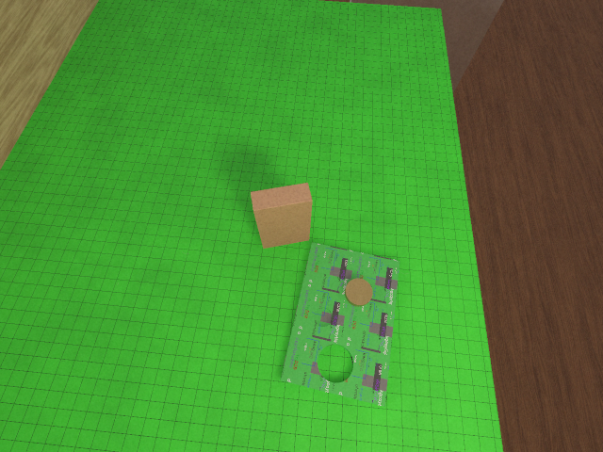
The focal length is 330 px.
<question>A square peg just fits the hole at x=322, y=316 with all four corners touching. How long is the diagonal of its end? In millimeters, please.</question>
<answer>24</answer>
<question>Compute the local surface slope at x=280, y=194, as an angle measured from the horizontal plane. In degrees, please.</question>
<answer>0</answer>
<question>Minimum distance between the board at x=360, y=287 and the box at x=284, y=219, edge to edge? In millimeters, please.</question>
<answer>7</answer>
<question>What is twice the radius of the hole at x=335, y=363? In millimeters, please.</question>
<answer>44</answer>
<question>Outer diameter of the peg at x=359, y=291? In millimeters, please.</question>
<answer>35</answer>
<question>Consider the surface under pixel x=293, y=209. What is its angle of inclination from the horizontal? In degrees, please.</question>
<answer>90</answer>
